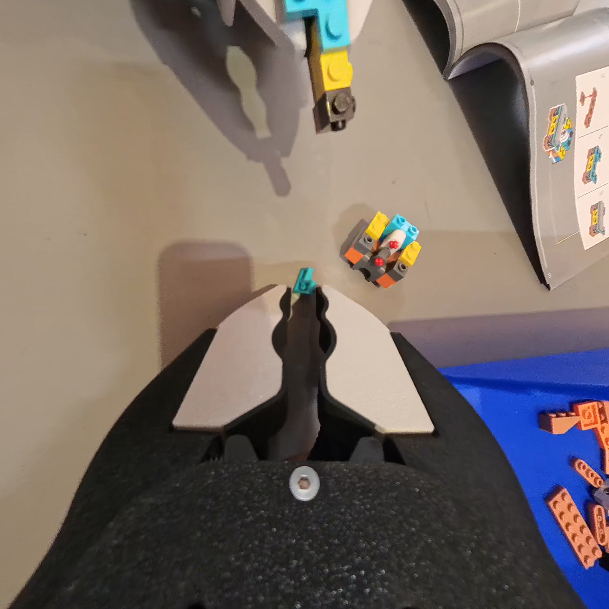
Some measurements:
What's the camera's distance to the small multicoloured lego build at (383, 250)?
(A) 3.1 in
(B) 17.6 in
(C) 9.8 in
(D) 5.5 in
D

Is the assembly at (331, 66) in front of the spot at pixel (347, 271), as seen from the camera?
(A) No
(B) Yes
B

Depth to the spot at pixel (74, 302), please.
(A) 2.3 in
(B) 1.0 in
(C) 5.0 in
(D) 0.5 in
C

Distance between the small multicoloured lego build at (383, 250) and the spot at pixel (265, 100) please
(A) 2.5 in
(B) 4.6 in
B

